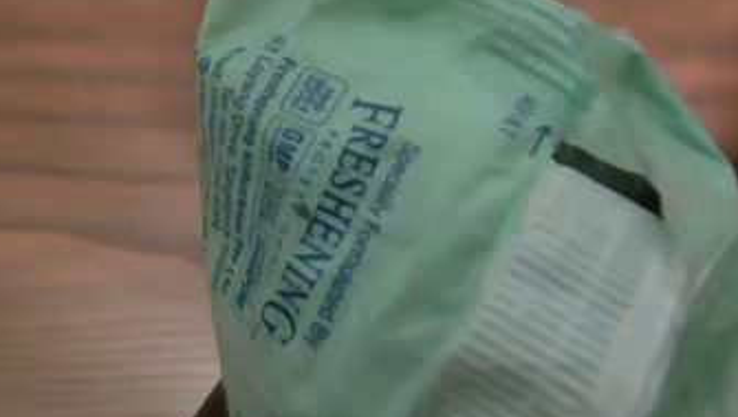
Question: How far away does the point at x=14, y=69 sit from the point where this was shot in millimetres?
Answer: 163 mm

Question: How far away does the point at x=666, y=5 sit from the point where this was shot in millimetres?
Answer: 165 mm

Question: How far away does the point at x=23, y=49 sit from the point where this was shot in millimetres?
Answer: 162 mm

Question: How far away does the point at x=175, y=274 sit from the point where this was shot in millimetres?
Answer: 181 mm

